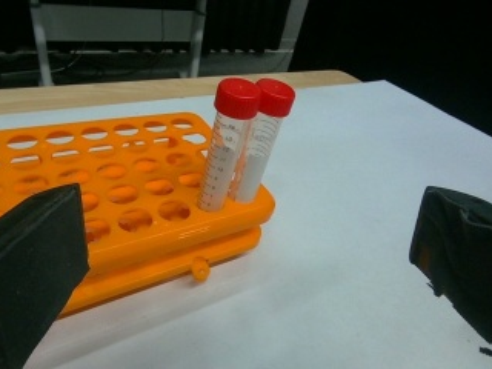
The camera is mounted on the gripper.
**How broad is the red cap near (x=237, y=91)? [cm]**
Something like 2 centimeters.

